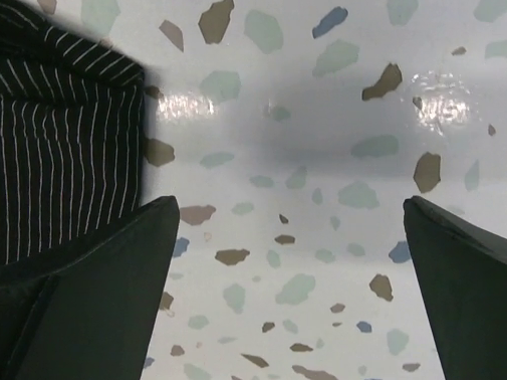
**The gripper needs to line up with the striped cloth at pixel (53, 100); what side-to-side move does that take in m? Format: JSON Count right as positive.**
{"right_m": -0.101}

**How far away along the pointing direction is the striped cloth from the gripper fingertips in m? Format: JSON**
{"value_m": 0.045}

